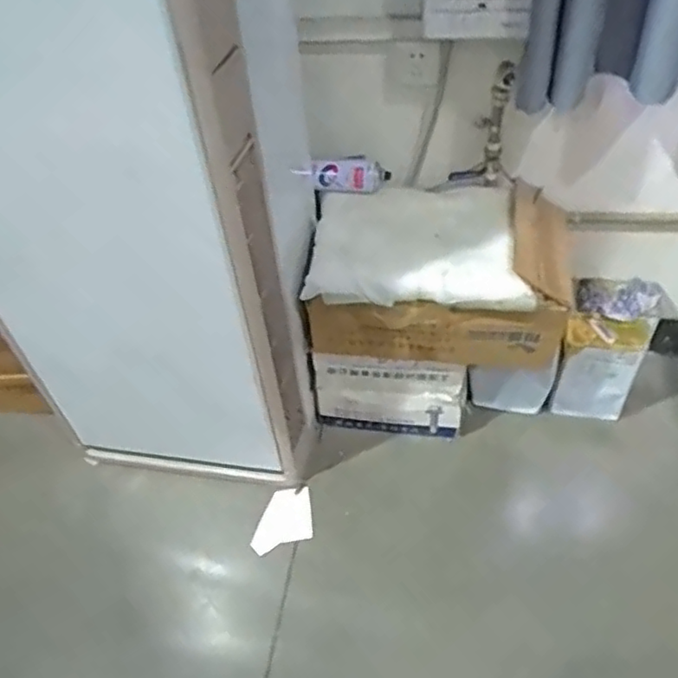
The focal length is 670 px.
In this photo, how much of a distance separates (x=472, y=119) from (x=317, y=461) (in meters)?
0.86

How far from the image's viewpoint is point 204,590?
1467mm

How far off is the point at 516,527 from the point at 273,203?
3.172 feet

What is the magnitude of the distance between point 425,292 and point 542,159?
1.290ft

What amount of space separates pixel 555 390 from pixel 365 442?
471mm

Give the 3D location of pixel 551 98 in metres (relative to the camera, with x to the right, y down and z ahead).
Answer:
(0.368, -0.418, 1.189)

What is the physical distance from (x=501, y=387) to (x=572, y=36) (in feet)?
2.64

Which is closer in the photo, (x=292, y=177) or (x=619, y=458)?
(x=292, y=177)

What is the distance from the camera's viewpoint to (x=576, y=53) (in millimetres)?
1145

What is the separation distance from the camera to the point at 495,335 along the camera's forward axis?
4.402ft

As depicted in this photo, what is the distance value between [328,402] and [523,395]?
47.4 cm

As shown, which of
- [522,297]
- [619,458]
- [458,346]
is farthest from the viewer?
[619,458]

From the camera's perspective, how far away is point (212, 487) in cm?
158.2

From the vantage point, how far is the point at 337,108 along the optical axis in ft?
4.41

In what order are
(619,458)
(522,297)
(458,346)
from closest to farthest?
(522,297)
(458,346)
(619,458)

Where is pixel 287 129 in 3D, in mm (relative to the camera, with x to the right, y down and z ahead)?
(-105, -421, 1360)

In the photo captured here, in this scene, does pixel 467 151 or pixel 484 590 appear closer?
pixel 484 590

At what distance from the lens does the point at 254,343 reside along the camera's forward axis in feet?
3.92

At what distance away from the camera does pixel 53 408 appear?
6.135 feet

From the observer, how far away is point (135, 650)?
119.2cm

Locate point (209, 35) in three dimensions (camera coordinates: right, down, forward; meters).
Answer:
(-0.155, -0.362, 0.811)

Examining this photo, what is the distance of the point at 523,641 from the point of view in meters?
1.27

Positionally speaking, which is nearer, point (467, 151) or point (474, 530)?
point (467, 151)
